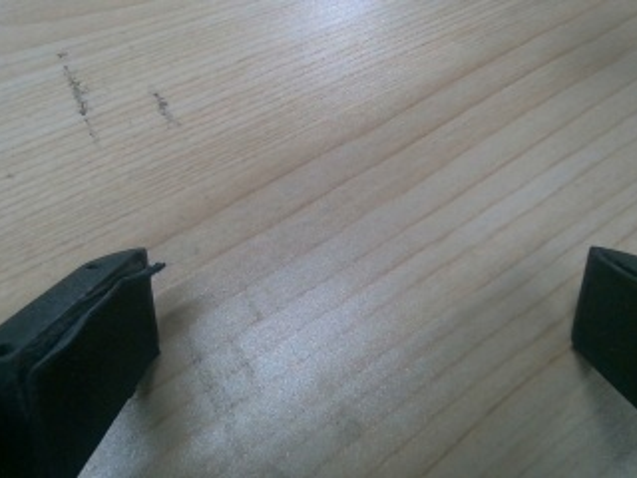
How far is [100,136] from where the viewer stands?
0.401ft

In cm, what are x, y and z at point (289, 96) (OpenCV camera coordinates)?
(-0.9, -4.3, 13.0)

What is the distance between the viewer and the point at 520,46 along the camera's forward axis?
14.0cm

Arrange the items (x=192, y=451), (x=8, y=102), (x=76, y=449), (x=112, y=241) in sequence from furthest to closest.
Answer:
(x=8, y=102)
(x=112, y=241)
(x=192, y=451)
(x=76, y=449)

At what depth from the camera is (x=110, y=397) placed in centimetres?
7.0

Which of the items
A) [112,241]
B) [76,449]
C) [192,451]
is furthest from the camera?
[112,241]

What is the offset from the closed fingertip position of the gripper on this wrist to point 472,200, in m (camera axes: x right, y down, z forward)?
(0.031, -0.018, 0.001)

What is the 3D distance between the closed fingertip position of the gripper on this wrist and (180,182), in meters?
0.052

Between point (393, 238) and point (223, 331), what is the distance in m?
0.047

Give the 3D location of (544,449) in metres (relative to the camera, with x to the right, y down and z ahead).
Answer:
(0.046, 0.043, 0.087)

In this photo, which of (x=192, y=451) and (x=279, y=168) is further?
(x=279, y=168)

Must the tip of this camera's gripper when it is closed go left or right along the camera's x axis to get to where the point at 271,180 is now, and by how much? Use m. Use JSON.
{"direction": "left", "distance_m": 0.022}

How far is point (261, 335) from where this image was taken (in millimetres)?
97

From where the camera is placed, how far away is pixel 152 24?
143 mm

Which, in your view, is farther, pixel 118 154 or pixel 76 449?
pixel 118 154

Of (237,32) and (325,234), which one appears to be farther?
(237,32)

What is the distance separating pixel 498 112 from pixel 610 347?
76 millimetres

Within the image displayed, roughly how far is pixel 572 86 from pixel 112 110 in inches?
5.49

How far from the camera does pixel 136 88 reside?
130 mm

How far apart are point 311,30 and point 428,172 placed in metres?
0.065

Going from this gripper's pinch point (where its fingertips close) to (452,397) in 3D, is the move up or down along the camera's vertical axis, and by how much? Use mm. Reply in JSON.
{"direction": "down", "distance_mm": 26}

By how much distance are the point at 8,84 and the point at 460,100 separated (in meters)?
0.138

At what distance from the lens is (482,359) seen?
0.095 metres

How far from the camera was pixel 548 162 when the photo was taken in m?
0.120

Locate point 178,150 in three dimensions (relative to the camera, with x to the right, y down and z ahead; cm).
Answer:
(-3.9, -2.5, 12.0)

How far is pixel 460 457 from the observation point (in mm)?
86

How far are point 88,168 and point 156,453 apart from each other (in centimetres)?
7.6
